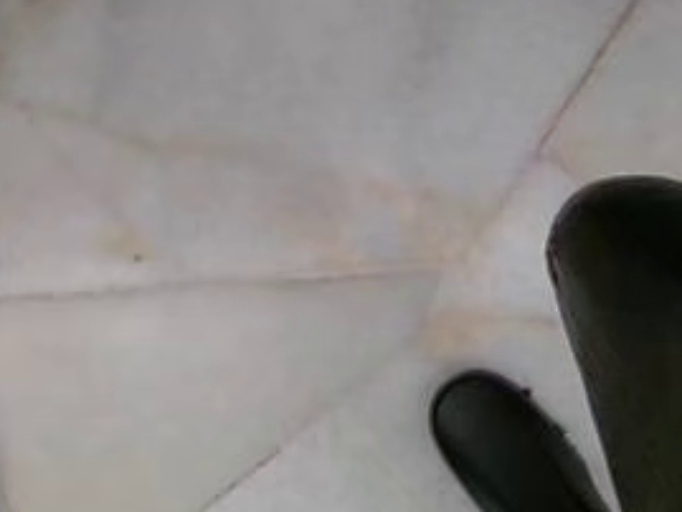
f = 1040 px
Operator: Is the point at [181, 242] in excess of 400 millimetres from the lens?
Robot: Yes
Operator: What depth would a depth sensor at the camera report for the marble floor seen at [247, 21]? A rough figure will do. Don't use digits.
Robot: Six hundred seventy-eight millimetres
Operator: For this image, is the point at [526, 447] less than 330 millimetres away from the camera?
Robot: No
